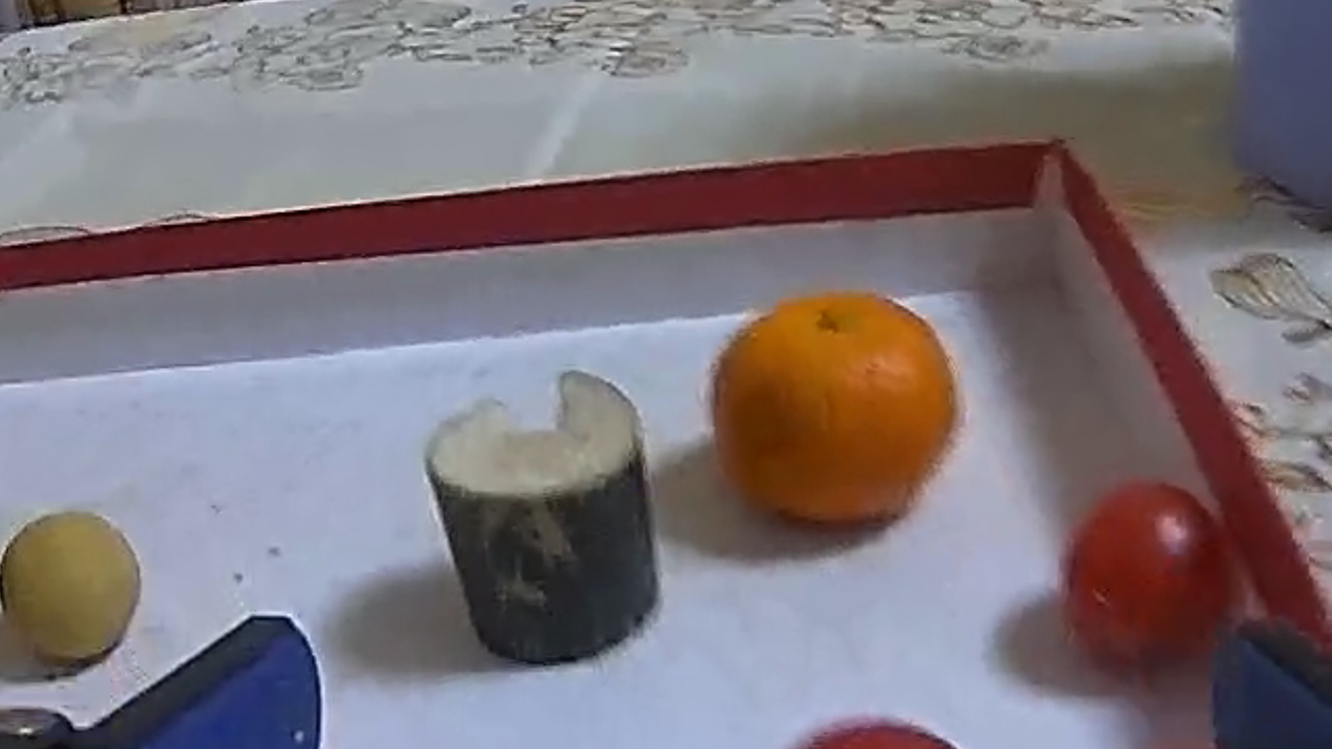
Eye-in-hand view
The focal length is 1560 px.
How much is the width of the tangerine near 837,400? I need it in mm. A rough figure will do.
41
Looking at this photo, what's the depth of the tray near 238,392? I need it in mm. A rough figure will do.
336
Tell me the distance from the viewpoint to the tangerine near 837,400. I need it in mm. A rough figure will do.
257
